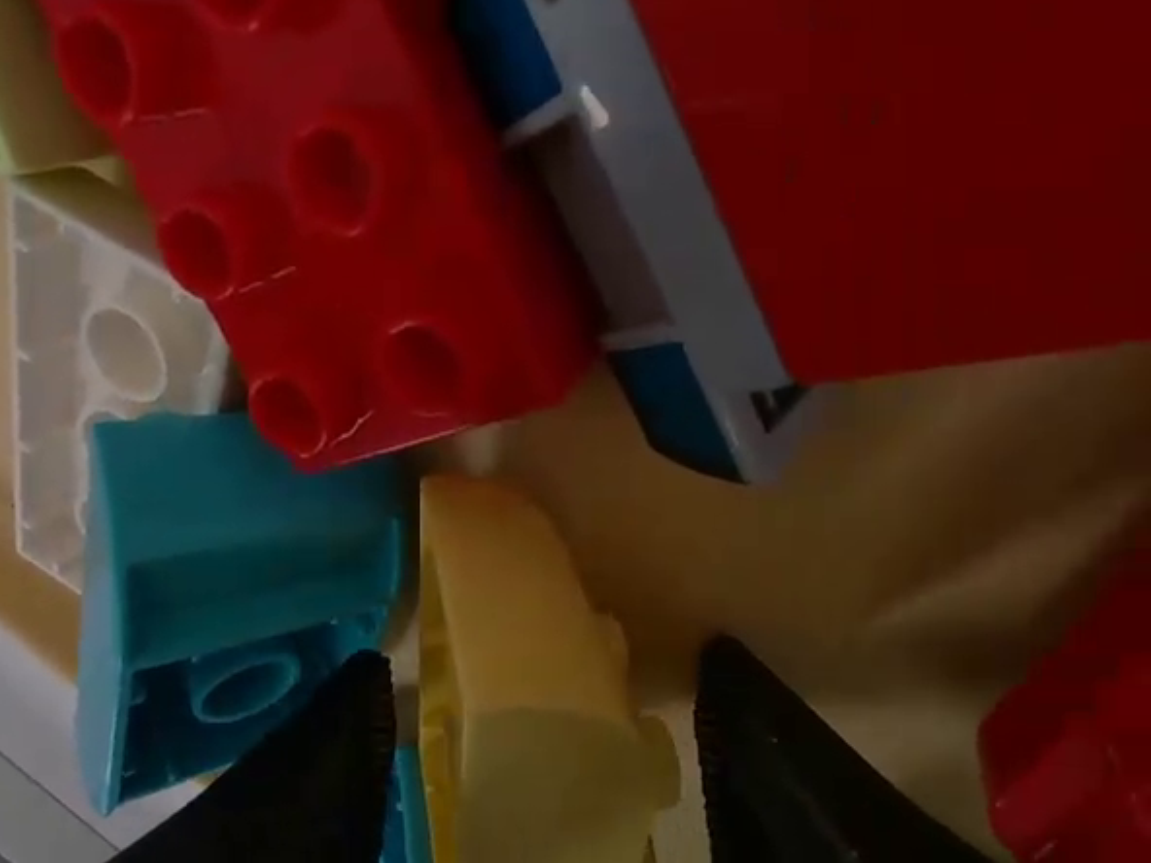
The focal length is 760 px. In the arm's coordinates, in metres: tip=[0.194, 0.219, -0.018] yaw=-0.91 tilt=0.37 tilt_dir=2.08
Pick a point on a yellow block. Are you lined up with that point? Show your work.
Yellow block: at (539, 718)
Where the gripper would land: (549, 687)
Offset right in the picture ≈ 0.006 m
Offset up in the picture ≈ 0.016 m, after correcting for the viewing angle (in raw pixels, the point is below the landing spot)
Picture right, in the arm's axes = (cos(yaw), sin(yaw)) = (cos(-0.91), sin(-0.91)) = (0.614, -0.790)
Picture up, in the arm's axes = (-sin(yaw), cos(yaw)) = (0.790, 0.614)
Move = offset right × picture right + offset up × picture up = 0.006 × (0.614, -0.790) + 0.016 × (0.790, 0.614) = (0.016, 0.005) m
Target = tip + move = (0.194, 0.219) + (0.016, 0.005) = (0.210, 0.224) m
Length of the move = √(0.016² + 0.005²) = 0.017 m
Lined up (within 0.02 m)? 0.017 < 0.02, so yes
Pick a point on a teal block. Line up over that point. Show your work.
Teal block: at (240, 582)
Where the gripper would land: (549, 687)
Offset right in the picture ≈ -0.031 m
Offset up in the picture ≈ 0.019 m
Picture right, in the arm's axes = (cos(yaw), sin(yaw)) = (cos(-0.91), sin(-0.91)) = (0.614, -0.790)
Picture up, in the arm's axes = (-sin(yaw), cos(yaw)) = (0.790, 0.614)
Move = offset right × picture right + offset up × picture up = -0.031 × (0.614, -0.790) + 0.019 × (0.790, 0.614) = (-0.004, 0.036) m
Target = tip + move = (0.194, 0.219) + (-0.004, 0.036) = (0.190, 0.255) m
Length of the move = √((-0.004)² + 0.036²) = 0.036 m
Lined up to begin with (within 0.02 m)? 0.036 ≥ 0.02, so no
